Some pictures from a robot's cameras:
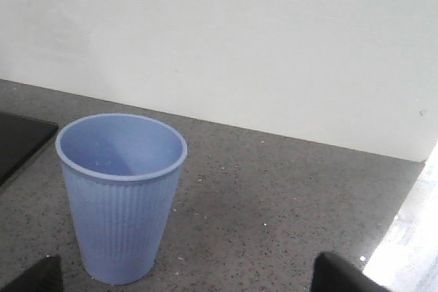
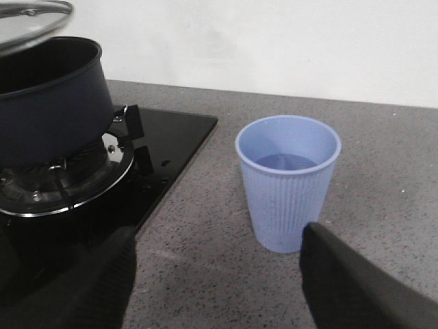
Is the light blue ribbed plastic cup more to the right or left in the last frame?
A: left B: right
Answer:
B
